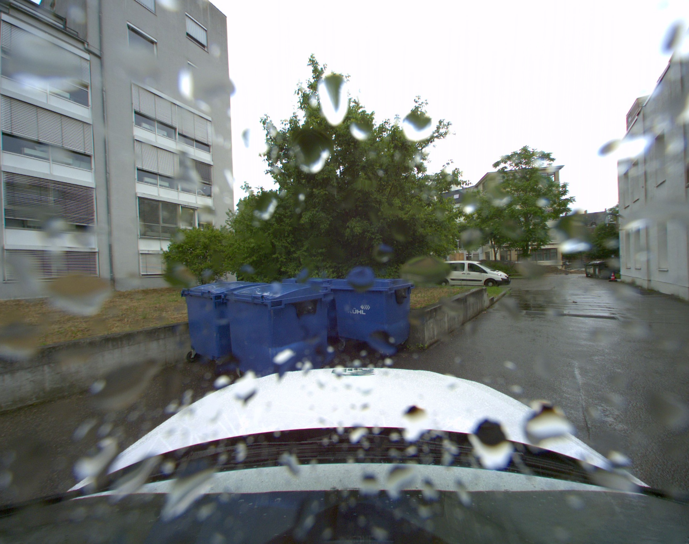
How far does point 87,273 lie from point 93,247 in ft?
4.26

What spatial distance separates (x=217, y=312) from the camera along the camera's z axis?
3723 mm

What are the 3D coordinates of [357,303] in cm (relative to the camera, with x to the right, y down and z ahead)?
(14, 56, 443)

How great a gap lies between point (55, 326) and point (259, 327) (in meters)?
4.56

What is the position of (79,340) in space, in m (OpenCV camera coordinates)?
(-3.60, 0.92, 3.45)

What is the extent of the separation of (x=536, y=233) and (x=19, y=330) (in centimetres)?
3455

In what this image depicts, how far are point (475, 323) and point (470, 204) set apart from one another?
4163 mm

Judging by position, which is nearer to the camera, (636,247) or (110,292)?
(110,292)

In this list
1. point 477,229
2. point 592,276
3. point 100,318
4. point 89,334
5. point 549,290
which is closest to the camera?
point 89,334

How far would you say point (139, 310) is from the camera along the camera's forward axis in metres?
6.27

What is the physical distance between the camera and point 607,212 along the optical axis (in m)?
15.2

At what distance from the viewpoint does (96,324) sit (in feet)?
15.4

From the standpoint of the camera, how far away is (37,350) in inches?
123

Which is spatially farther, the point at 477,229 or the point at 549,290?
the point at 477,229

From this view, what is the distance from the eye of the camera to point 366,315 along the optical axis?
4.35 metres

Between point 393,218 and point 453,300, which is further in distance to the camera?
point 393,218

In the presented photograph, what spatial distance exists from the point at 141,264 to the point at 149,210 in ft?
9.83

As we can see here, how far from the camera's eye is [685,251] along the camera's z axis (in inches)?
350

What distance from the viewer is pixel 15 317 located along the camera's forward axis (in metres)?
5.84

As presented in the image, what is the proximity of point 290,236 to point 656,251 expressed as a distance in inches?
629

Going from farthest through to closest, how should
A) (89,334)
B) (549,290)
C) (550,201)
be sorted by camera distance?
(550,201) → (549,290) → (89,334)

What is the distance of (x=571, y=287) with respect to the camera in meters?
14.9

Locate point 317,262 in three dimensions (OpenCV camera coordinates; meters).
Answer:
(-1.06, -0.27, 8.54)
